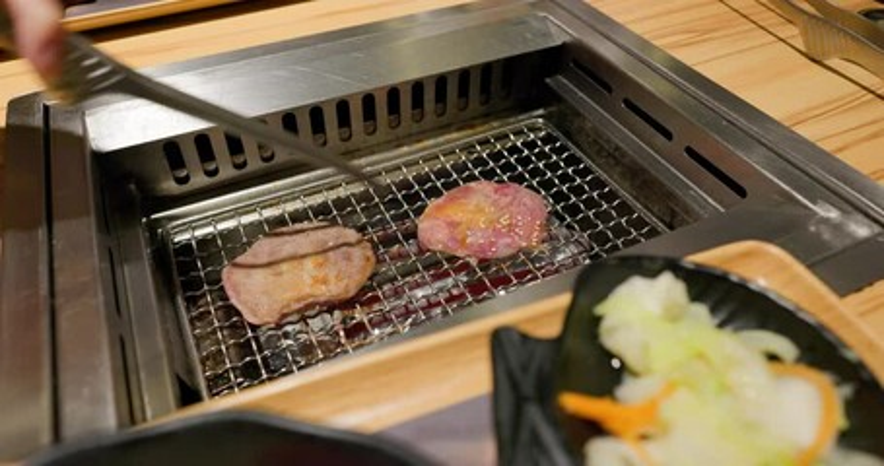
Prompt: Compare the sliced onion near (770, 344) with the ventilation slot near (715, 171): which one is closer to the camera?
Response: the sliced onion

Prompt: How far is the raw meat slice near (298, 270) away from the sliced onion near (770, 344), in centimeters?
Response: approximately 26.9 cm

Prompt: pixel (816, 367) or the raw meat slice near (298, 270) nearer to camera
Response: pixel (816, 367)

Prompt: Checking: how far is pixel (467, 395) from my camera right now, in centimeters?
Response: approximately 40.1 cm

Prompt: Looking at this photo, what's the depth of pixel (624, 216), in centimeters?
Response: approximately 58.3 cm

Prompt: Camera distance of pixel (414, 74), in centimeters?
Response: approximately 59.9 cm

